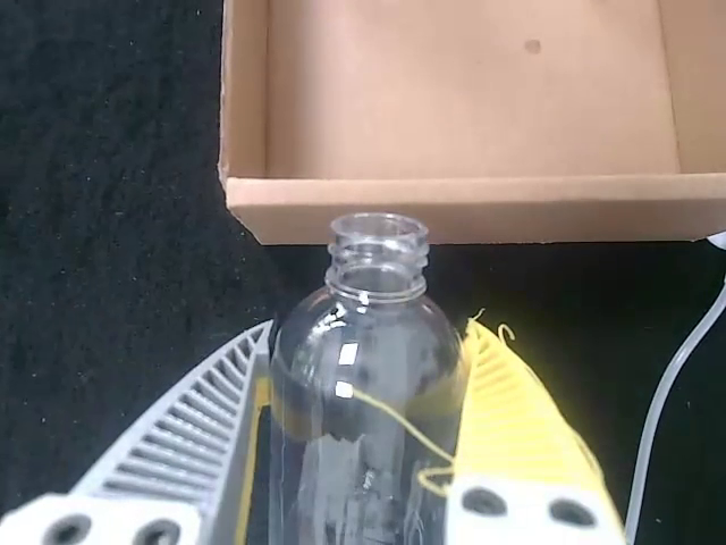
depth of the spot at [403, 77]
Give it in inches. Roughly 8.0 in.
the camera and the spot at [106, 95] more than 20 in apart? Nope.
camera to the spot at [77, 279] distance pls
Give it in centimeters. Roughly 19.0 cm.
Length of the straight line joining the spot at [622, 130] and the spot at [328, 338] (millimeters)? Roughly 152 mm.
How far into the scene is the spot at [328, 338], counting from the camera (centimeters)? Roughly 11.1 cm.
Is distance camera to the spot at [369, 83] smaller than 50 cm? Yep.
